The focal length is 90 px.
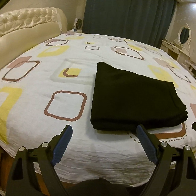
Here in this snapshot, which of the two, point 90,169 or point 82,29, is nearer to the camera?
point 90,169

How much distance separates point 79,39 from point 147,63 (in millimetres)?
735

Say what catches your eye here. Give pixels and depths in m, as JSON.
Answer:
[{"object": "black pants", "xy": [133, 98], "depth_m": 0.200}]

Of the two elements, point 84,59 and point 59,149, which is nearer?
point 59,149

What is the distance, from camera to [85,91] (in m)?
0.273

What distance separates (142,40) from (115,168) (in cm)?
299.8

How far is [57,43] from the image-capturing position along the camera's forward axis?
2.238ft

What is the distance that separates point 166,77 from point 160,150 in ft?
1.677

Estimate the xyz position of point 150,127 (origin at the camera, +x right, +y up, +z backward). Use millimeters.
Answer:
(121, -70, -183)

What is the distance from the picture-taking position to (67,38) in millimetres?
854

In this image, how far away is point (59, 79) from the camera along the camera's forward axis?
312 millimetres

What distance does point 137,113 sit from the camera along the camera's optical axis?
176 millimetres

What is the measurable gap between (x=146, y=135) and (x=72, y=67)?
15.11 inches

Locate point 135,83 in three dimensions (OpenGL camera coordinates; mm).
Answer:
(100, 39, -229)

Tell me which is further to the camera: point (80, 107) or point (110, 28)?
point (110, 28)

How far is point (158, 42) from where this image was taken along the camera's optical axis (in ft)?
6.573

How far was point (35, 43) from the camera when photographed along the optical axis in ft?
2.335

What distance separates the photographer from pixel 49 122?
0.633 ft
